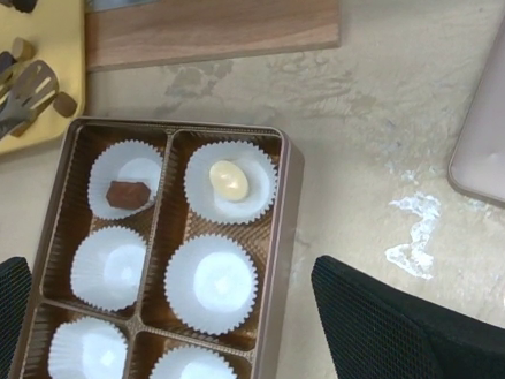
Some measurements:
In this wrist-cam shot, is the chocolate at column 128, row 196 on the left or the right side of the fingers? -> Confirmed: left.
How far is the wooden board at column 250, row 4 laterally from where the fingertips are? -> 0.072 m to the right, more or less.
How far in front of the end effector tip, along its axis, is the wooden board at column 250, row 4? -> Around 0.338 m to go.
